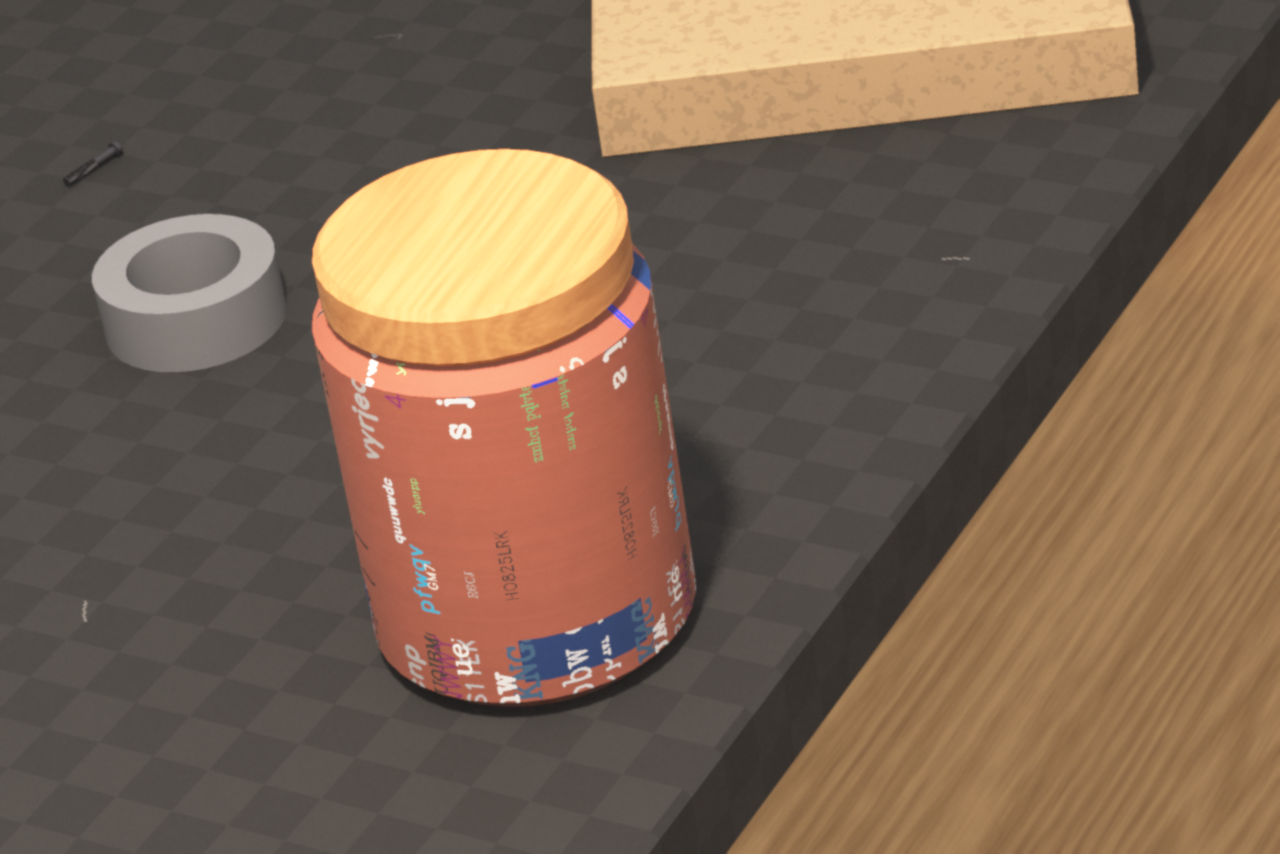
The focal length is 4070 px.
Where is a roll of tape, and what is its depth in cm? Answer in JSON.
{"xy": [201, 317], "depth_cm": 110.0}
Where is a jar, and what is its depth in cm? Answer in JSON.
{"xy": [503, 426], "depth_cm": 91.5}
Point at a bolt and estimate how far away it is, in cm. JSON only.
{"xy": [94, 163], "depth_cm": 120.4}
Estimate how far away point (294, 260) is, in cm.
115.0
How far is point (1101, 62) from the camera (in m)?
1.159
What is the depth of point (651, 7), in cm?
119.5
